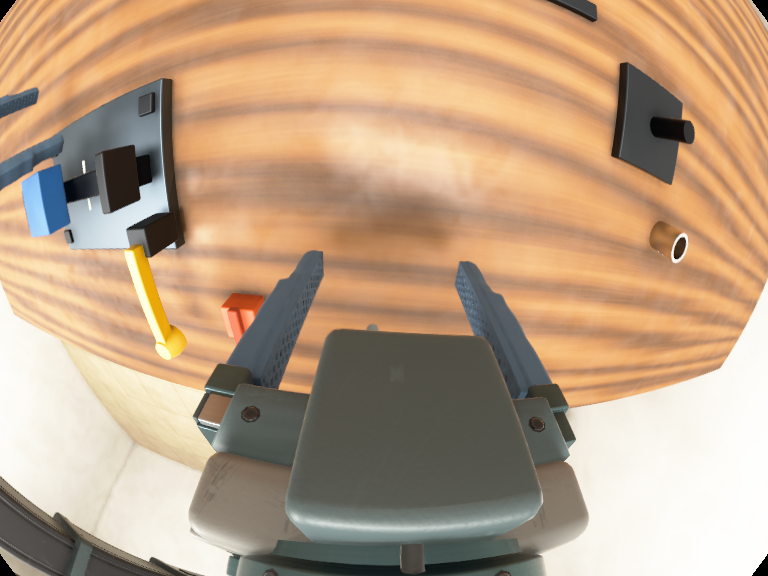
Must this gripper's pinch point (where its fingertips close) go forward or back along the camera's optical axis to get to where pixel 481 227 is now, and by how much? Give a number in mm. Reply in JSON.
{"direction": "forward", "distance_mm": 36}

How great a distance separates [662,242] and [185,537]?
4385 mm

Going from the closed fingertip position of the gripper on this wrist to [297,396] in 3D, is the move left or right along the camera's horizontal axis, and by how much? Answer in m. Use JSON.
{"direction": "left", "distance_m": 0.024}

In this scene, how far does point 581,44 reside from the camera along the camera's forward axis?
120 mm

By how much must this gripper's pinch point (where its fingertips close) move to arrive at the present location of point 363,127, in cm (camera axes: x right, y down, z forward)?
(-1.8, -9.7, 0.2)

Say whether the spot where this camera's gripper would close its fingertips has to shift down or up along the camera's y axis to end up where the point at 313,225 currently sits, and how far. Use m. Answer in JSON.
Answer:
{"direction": "up", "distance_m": 0.035}

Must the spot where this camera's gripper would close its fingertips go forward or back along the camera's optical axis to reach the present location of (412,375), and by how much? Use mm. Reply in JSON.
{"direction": "back", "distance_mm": 127}

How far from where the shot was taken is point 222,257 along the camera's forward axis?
0.219 metres

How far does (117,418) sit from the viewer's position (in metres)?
2.303

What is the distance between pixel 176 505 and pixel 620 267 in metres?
4.498

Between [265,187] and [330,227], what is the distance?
60 mm

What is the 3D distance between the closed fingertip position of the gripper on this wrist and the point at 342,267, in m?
0.067

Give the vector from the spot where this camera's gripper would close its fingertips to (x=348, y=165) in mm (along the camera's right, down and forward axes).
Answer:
(-29, -74, 15)

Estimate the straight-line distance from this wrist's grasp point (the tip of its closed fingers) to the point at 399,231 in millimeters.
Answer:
50

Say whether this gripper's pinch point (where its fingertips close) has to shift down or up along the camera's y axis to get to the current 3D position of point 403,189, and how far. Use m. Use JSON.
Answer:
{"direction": "up", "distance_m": 0.058}

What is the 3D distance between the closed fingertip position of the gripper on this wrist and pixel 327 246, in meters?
0.070

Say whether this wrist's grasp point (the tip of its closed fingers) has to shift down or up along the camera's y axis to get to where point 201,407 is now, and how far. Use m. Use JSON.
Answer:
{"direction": "down", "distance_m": 0.045}

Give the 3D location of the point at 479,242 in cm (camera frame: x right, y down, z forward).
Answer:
(7.5, -3.6, 21.0)

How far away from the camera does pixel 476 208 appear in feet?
0.646

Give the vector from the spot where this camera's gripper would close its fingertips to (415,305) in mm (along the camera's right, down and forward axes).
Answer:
(23, 27, 72)
